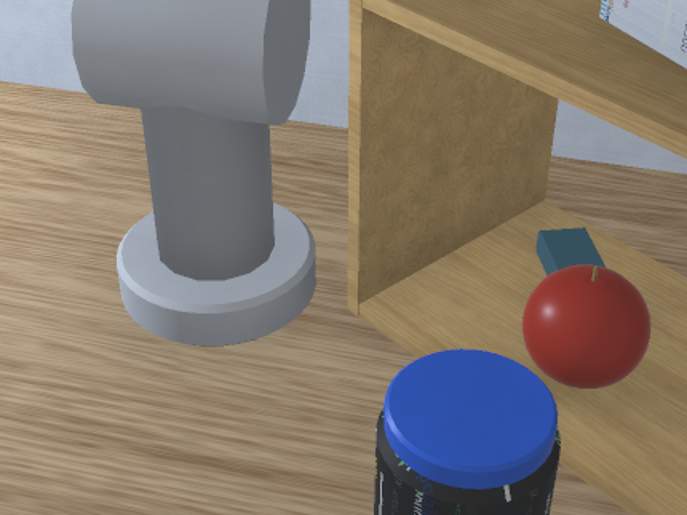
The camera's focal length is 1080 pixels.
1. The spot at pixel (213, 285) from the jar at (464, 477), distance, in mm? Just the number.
264
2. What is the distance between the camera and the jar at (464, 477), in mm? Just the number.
483
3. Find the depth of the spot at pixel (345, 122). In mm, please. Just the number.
1291
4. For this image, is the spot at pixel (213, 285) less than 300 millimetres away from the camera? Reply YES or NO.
NO
